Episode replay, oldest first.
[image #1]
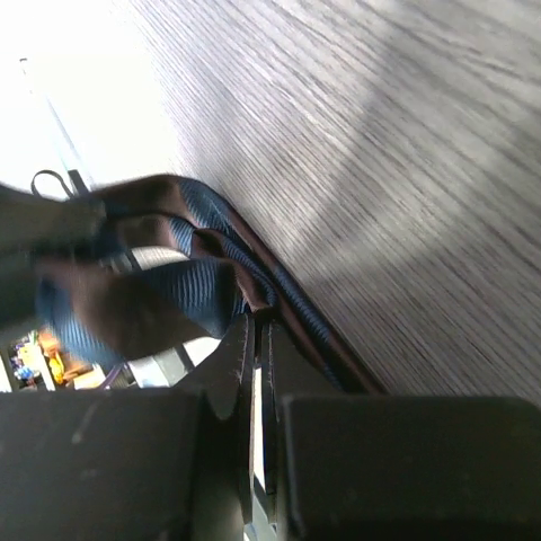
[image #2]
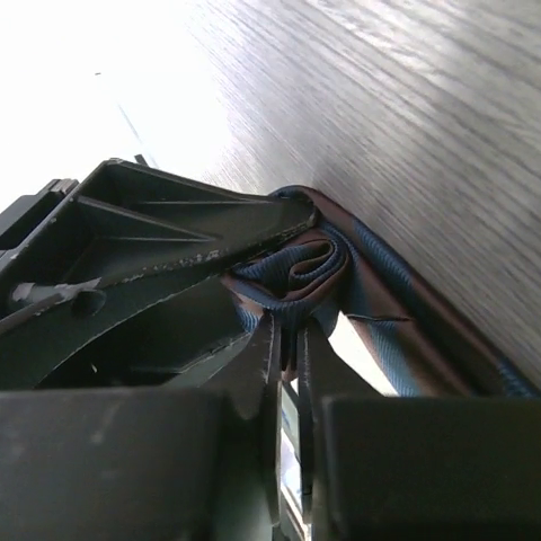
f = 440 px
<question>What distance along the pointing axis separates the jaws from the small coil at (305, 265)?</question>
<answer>Approximately 0.4 in.</answer>
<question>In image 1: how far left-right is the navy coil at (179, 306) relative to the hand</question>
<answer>Left by 1.1 in.</answer>
